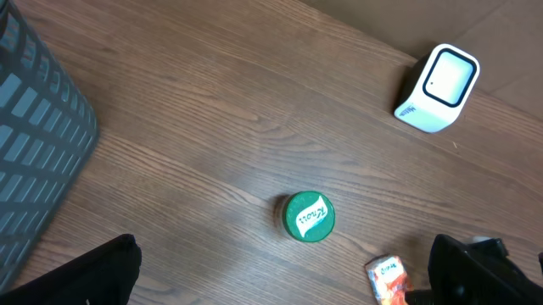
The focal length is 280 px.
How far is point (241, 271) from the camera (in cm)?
39.8
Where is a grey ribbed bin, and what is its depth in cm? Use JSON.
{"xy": [47, 118], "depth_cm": 25.7}
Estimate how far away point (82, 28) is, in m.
0.44
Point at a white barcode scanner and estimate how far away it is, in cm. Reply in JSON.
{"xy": [444, 74], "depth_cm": 44.9}
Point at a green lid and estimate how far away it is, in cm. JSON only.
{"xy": [308, 212], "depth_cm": 34.8}
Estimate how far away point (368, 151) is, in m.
0.48
